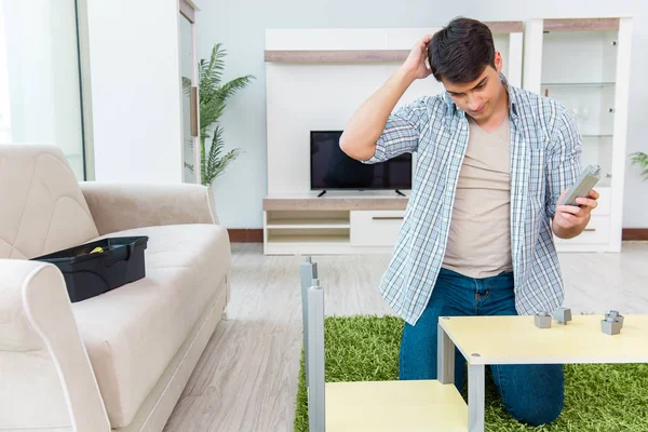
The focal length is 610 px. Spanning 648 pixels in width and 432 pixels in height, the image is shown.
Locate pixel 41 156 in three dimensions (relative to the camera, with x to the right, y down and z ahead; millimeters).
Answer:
(-973, -207, 2090)

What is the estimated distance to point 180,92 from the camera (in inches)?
126

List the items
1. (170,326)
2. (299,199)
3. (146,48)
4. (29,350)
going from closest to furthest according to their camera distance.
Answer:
(29,350)
(170,326)
(146,48)
(299,199)

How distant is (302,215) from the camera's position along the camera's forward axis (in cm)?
492

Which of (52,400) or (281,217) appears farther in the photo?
(281,217)

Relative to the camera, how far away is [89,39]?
3162 millimetres

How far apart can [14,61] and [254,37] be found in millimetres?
2441

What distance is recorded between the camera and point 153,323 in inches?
57.1

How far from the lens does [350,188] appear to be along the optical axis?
4.71 metres

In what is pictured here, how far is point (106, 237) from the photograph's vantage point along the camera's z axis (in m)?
2.29

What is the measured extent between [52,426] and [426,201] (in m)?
1.03

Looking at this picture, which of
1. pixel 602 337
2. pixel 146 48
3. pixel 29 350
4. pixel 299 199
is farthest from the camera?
pixel 299 199

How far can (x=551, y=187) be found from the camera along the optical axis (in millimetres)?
1659

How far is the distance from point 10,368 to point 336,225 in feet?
11.8

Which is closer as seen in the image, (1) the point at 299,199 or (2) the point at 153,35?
(2) the point at 153,35

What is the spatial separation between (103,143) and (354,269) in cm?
175

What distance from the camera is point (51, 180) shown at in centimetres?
210

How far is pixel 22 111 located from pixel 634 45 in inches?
175

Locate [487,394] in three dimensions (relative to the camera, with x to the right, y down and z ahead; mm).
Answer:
(509, 556, 1888)

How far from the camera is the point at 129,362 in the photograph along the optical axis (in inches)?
49.5

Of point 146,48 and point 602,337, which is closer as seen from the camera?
point 602,337

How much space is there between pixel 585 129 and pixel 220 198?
2.93m

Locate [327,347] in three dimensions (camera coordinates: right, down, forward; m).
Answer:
(0.01, 0.50, 2.33)
